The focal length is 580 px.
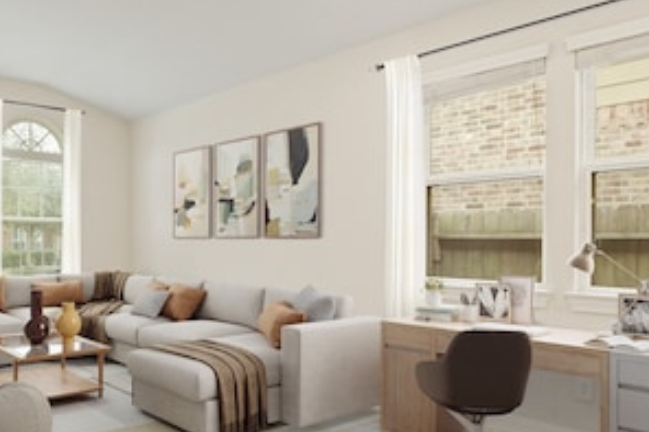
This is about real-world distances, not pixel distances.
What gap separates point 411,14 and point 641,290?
2318 millimetres

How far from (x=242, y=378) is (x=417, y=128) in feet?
7.32

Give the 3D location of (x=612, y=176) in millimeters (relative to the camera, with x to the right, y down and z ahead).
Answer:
(1618, -220, 3930)

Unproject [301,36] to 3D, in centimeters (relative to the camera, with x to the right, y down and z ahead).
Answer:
(-24, -146, 491)

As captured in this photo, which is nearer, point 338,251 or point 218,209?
point 338,251

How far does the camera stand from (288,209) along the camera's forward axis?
213 inches

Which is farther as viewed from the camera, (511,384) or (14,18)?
(14,18)

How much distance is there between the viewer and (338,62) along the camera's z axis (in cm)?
511

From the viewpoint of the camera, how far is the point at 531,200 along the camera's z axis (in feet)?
13.9

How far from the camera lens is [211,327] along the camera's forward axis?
16.2 ft

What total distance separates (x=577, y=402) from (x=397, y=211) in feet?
5.39

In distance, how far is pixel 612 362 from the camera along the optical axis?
311 cm

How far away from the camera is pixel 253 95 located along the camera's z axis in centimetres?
579

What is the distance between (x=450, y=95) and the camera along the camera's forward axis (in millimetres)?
4554

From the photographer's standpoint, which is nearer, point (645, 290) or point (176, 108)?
point (645, 290)

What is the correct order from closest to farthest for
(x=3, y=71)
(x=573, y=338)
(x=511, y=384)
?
(x=511, y=384) < (x=573, y=338) < (x=3, y=71)

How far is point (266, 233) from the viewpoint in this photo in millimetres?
5617

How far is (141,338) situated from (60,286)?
1536 mm

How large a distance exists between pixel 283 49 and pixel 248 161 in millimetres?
1168

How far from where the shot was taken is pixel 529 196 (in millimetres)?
4237

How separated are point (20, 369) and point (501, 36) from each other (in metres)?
4.39

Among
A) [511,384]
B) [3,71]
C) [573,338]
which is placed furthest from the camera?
[3,71]

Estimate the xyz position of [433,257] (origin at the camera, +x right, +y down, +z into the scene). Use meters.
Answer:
(0.75, 0.32, 4.67)
